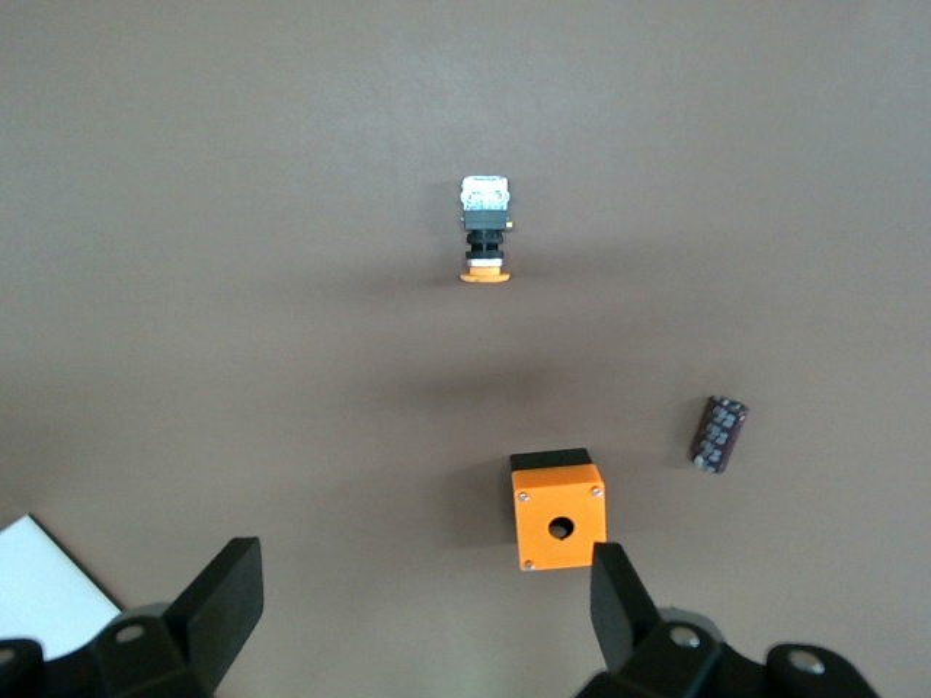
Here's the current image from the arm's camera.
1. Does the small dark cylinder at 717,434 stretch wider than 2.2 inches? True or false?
False.
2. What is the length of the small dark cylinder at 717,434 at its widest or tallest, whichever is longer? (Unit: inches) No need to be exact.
3
